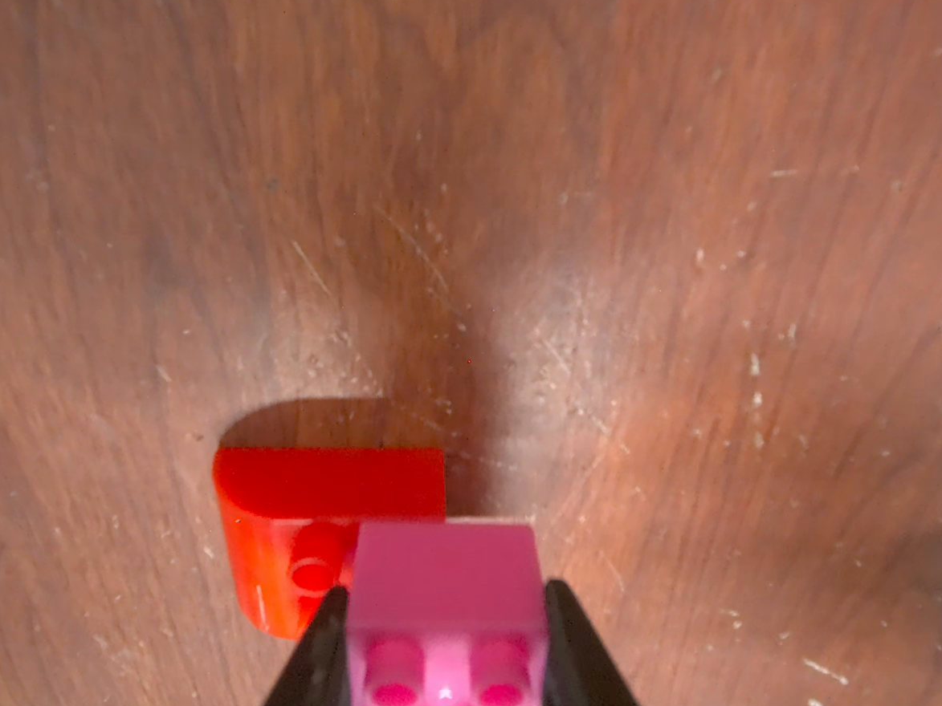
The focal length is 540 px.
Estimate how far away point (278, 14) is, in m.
0.085
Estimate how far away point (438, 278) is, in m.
0.104
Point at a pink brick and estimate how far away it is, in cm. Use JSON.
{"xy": [448, 614], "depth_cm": 7.9}
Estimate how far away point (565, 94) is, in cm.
9.1
